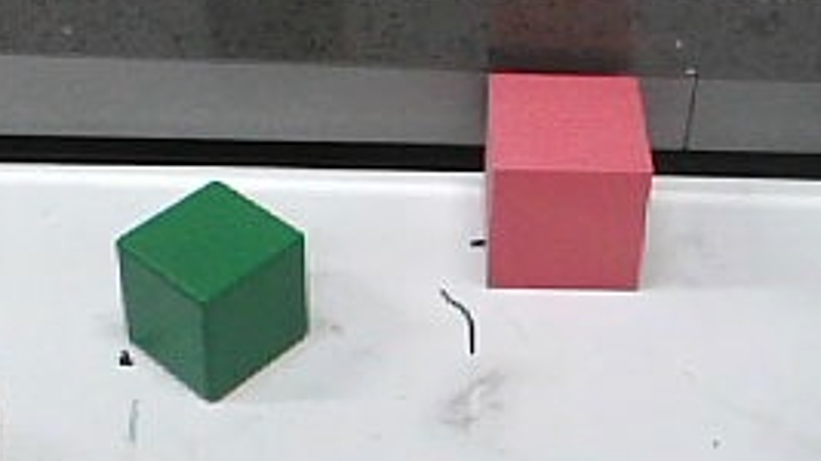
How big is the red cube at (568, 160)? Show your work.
Real size ≈ 8.2 cm
Edge pixels: (568, 75), (568, 287)
Apparent size = 287 - 75 = 212 px
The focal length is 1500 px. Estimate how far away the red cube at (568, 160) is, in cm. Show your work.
Distance from the camera = focal length · real size / apparent size = 1500 · 8.2 / 212 = 58.0 cm
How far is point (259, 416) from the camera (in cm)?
52.5
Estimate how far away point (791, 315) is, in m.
0.574
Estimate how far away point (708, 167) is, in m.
0.643
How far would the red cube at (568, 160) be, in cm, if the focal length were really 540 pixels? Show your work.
Distance from the camera = focal length · real size / apparent size = 540 · 8.2 / 212 = 20.9 cm
